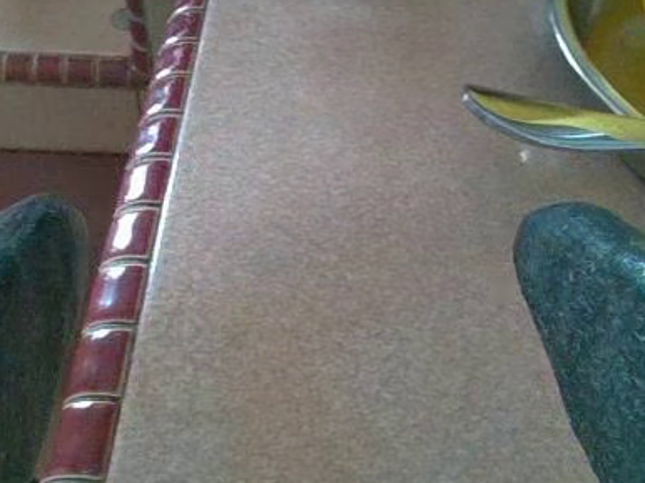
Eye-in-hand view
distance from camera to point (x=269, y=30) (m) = 0.249
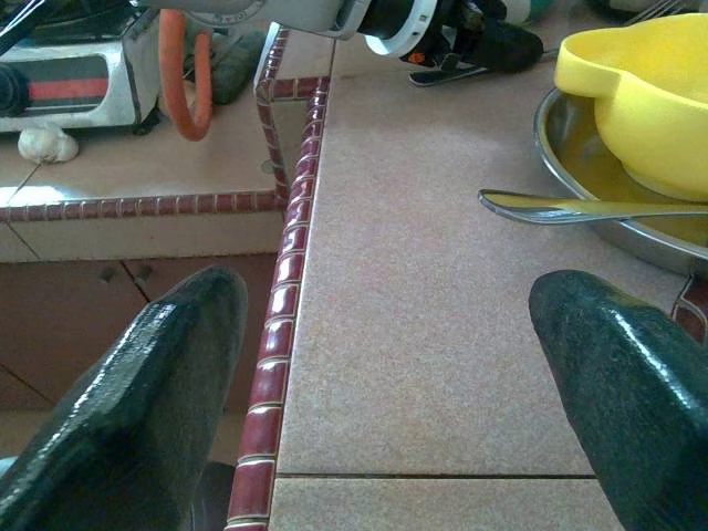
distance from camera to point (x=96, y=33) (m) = 0.479
